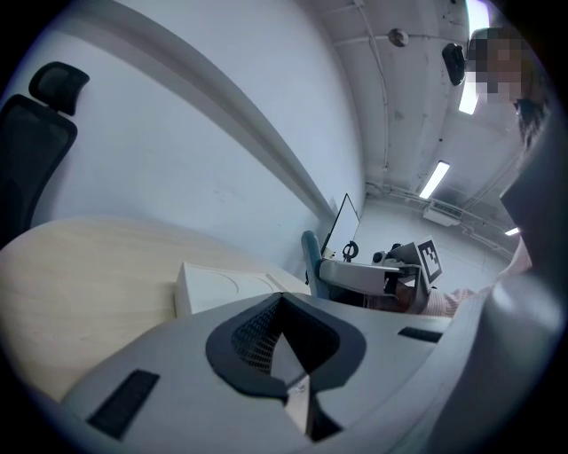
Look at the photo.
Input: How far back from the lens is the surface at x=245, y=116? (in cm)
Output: 66.1 centimetres.
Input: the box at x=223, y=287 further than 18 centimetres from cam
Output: yes
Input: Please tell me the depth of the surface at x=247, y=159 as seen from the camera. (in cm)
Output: Roughly 81.5 centimetres.
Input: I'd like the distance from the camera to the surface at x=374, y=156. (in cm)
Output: Maybe 235.9 centimetres.
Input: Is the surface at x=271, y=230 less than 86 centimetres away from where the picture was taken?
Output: no
